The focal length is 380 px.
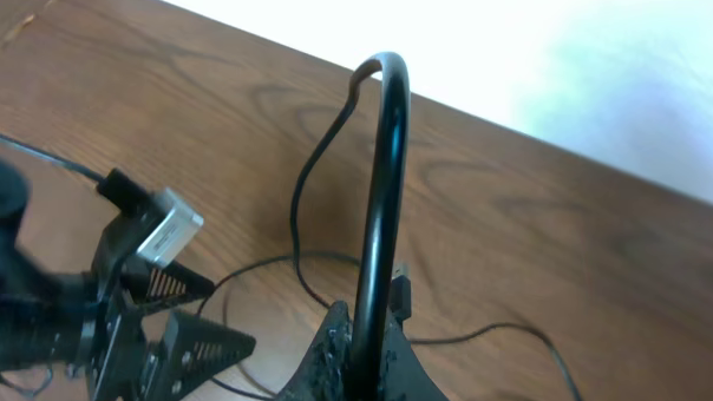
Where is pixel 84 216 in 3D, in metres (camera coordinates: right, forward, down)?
(-0.397, 0.548, 0.023)

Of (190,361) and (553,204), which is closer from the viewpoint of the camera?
(190,361)

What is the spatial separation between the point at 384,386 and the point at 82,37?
2.940 feet

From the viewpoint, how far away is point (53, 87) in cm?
66.3

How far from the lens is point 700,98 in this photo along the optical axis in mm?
344

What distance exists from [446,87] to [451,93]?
0.011 m

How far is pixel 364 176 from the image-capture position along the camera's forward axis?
51.8 cm

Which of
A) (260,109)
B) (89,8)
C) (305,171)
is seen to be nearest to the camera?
(305,171)

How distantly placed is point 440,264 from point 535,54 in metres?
0.249

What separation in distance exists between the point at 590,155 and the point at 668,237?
0.409ft

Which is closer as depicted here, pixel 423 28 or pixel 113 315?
pixel 113 315

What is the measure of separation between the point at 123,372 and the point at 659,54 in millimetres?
474

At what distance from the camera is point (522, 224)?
46.4 cm

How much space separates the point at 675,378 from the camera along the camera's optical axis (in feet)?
1.263

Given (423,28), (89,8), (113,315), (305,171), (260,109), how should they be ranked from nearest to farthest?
(113,315) → (423,28) → (305,171) → (260,109) → (89,8)

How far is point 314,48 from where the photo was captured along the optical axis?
59.2 cm

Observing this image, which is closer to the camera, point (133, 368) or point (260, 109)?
point (133, 368)

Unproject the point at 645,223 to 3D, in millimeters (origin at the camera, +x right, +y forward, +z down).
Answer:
(336, 446, 27)

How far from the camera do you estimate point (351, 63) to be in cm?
57.5

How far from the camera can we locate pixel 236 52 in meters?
0.637

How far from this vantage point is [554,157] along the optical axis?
1.615ft

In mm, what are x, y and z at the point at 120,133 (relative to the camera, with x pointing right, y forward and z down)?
(-375, 601, -106)

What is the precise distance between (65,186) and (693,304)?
831 millimetres
